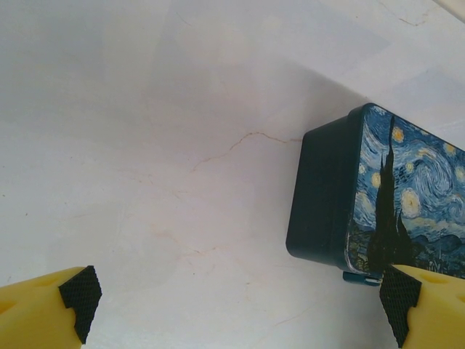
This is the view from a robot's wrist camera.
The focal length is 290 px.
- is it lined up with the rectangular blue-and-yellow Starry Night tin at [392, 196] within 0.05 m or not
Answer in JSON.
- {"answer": false}
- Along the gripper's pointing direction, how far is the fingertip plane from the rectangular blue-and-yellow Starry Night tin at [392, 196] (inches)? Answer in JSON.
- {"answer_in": 4.7}
